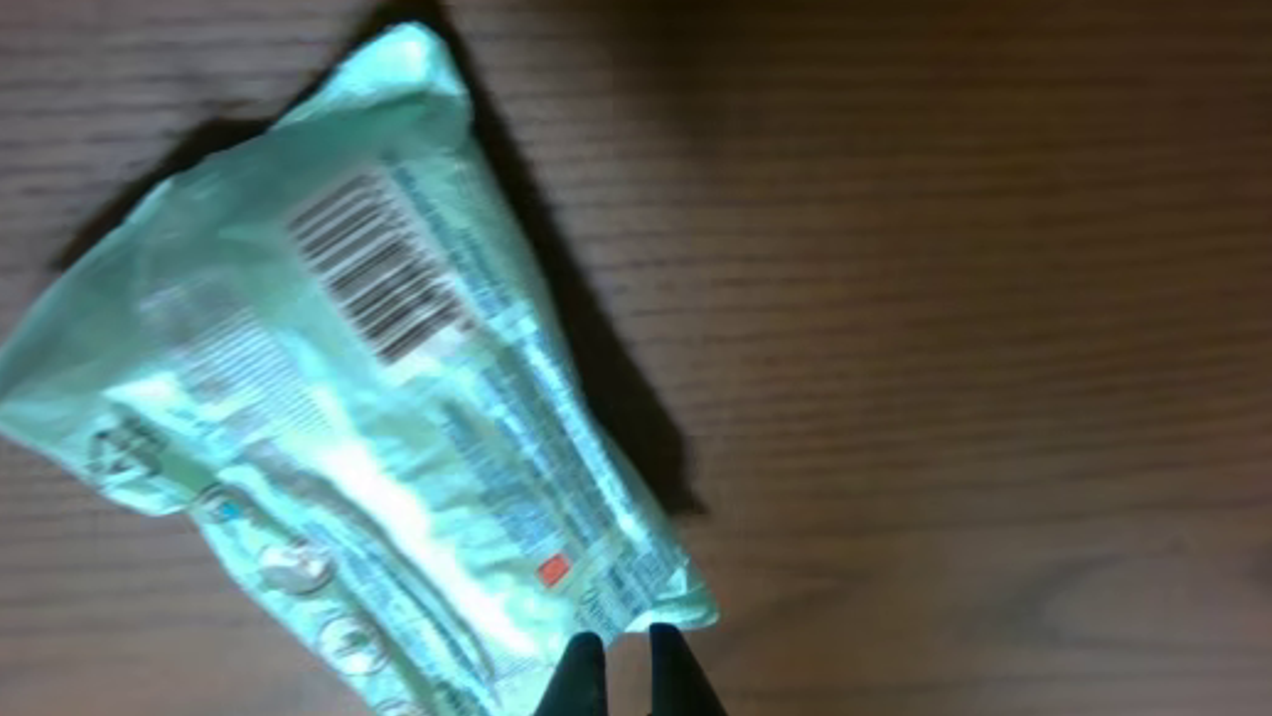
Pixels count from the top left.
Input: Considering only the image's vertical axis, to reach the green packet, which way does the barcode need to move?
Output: Down.
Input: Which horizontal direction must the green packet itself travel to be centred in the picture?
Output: Right.
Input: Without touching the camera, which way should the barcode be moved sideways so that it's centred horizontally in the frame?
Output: Right.
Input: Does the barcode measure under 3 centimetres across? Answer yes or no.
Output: Yes.
